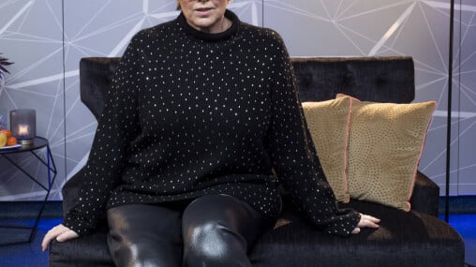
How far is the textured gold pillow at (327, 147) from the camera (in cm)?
263.1
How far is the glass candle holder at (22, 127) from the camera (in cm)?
356.6
